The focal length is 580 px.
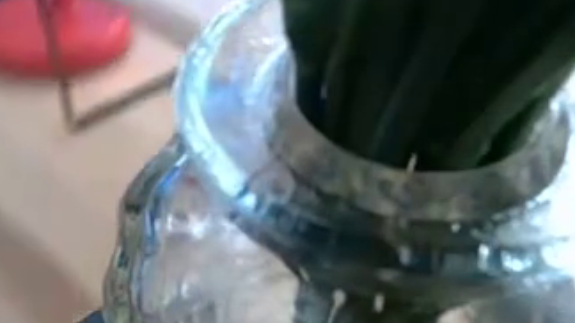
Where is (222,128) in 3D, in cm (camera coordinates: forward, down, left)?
(6.9, -0.4, 0.8)

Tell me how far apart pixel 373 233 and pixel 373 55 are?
0.063ft

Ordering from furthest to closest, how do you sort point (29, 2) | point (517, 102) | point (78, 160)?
point (29, 2) → point (78, 160) → point (517, 102)

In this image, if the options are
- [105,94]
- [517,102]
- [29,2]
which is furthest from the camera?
[29,2]

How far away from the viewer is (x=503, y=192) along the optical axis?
2.57 inches

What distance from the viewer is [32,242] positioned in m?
0.368

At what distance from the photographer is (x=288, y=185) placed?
2.60 inches

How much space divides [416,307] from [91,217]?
0.357 m

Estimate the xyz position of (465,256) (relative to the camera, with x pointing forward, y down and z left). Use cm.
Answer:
(6.3, 1.0, -2.0)

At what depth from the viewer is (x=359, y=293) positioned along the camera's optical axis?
62 mm

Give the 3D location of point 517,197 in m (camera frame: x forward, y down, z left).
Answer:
(0.065, 0.004, -0.026)

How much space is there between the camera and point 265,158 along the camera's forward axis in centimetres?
6.7

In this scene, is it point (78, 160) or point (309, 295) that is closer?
point (309, 295)

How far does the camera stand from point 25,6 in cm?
55.3

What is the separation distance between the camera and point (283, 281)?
0.065 m

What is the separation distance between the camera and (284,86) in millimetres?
71

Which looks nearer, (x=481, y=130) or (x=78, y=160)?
(x=481, y=130)

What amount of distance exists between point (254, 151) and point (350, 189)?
0.47 inches

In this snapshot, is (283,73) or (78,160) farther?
(78,160)

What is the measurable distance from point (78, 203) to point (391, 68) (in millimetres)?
371

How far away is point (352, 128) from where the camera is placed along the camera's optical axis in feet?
0.222
